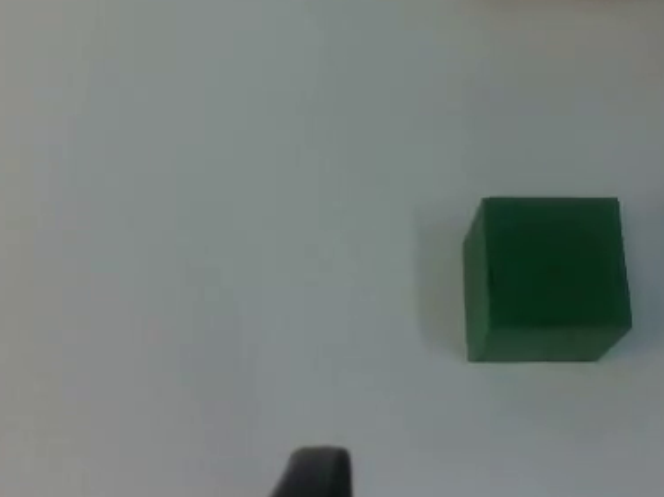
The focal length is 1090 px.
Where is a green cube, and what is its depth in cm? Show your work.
Position in the image: (543, 259)
Edge pixels: (465, 279), (627, 279)
Size in pixels = 627 - 465 = 162 px
Physical size ≈ 5.9 cm
Depth = focal length · physical size / size in pixels = 1090 · 5.9 / 162 = 39.7 cm
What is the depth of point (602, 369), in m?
0.414
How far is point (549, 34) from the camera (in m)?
0.472
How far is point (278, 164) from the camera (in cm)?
43.6
